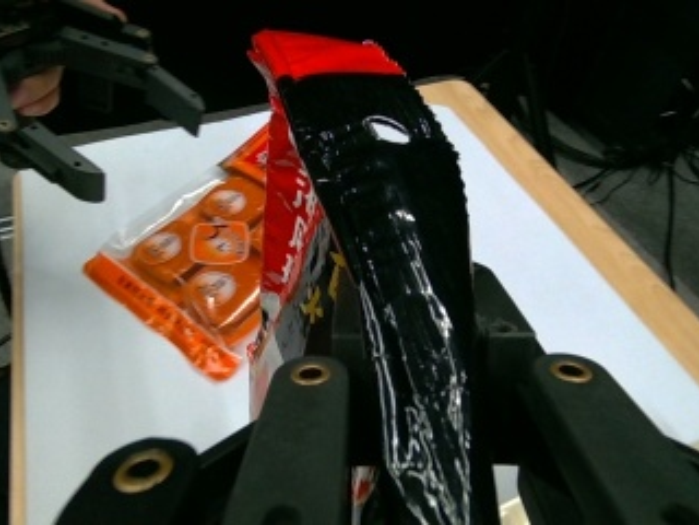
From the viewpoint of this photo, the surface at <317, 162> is 8.9 centimeters away.
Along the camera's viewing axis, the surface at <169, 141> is 55.2 centimeters out.
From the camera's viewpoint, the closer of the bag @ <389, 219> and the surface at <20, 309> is the bag @ <389, 219>.
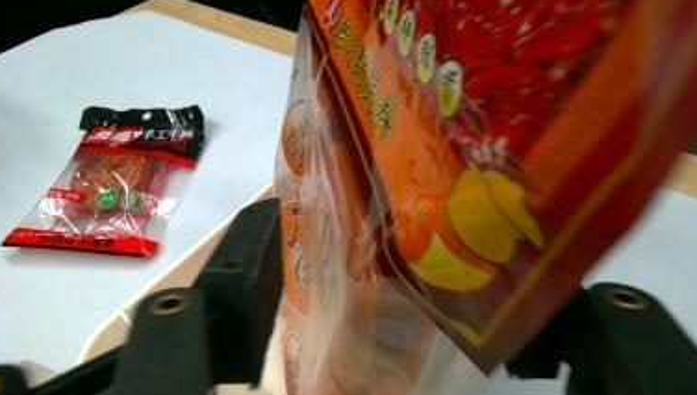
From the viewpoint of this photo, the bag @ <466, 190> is 5.8 centimeters away.
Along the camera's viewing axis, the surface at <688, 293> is 24.2 centimeters out.
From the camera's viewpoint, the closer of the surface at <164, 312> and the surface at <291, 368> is the surface at <164, 312>.
